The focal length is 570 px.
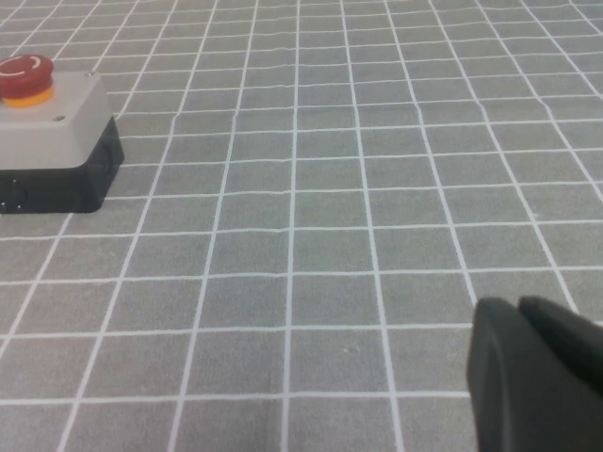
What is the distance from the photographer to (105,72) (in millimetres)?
537

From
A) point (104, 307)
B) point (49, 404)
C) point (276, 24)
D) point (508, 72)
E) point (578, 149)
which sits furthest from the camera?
point (276, 24)

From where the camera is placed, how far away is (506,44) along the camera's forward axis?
0.53m

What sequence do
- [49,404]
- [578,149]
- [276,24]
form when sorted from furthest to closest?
[276,24] > [578,149] > [49,404]

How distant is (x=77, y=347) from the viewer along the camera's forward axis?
0.29 meters

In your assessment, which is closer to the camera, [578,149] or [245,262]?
[245,262]

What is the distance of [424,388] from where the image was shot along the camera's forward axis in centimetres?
25.8

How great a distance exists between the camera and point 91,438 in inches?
9.81

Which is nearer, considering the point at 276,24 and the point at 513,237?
the point at 513,237

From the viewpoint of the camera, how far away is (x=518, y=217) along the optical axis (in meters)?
0.34

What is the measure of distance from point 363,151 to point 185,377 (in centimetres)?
21.4

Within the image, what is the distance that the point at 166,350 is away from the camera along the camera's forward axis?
283 millimetres

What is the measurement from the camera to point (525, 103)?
447 mm

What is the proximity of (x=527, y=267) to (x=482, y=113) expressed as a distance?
0.17 metres

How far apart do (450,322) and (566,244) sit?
9.3 centimetres

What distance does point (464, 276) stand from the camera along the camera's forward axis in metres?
0.31

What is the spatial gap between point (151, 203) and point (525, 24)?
414mm

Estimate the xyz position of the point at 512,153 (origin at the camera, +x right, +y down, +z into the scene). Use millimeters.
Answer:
(151, -55, 396)

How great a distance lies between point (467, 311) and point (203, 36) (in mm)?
424

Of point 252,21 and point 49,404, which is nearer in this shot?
point 49,404

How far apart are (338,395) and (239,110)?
278mm

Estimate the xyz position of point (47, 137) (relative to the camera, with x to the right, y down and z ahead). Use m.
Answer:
(-0.143, -0.055, 0.334)

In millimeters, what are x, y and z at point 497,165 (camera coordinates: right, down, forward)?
(138, -45, 386)
